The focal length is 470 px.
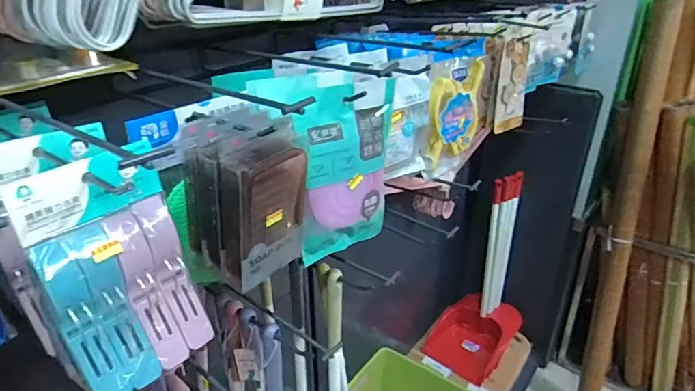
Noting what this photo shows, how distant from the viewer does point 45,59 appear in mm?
524

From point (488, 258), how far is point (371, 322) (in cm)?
59.3

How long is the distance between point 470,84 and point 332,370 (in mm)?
554

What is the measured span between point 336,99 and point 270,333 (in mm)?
333

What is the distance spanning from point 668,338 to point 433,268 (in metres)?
1.009

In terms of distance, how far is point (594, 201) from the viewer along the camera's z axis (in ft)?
5.890

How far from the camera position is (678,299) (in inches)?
72.71

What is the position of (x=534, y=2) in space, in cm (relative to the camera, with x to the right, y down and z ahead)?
(49.5, -51.2, 125.9)

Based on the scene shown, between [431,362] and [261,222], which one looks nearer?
[261,222]

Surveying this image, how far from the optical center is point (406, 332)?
84.66 inches

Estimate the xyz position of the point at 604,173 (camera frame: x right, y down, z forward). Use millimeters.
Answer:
(931, -80, 1718)

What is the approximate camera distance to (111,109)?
2.033ft

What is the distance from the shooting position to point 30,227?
1.151 feet

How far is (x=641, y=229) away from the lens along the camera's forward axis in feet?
5.915

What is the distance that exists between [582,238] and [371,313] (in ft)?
2.985

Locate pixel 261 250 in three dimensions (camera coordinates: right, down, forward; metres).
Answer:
(-0.088, 0.057, 0.489)

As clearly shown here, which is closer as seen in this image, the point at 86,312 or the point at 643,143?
the point at 86,312

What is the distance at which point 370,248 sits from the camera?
197.5 centimetres

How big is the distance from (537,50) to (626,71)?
0.681 metres

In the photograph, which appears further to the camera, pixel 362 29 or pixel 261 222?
pixel 362 29

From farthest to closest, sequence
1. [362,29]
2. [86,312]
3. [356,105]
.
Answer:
[362,29], [356,105], [86,312]

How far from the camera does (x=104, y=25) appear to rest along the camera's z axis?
0.406 metres

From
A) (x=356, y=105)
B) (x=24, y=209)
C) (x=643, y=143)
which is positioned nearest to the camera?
(x=24, y=209)
